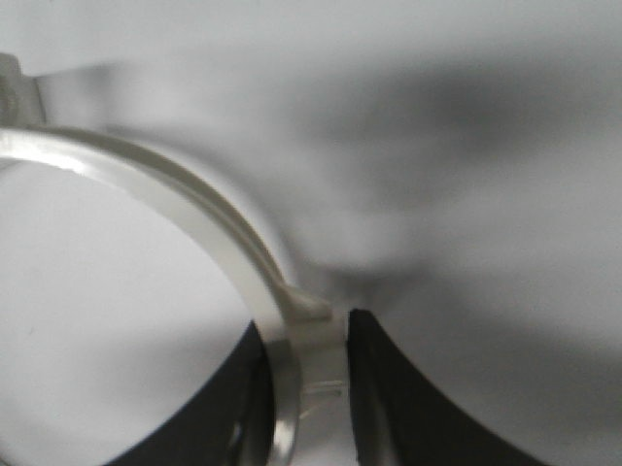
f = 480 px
Input: Depth of the surface at (399, 35) from the viewer (inches)?
Output: 4.7
Input: Depth of the surface at (105, 35) from the viewer (inches)?
Output: 4.9
Input: Depth of the surface at (287, 50) from the viewer (inches)?
Output: 4.8
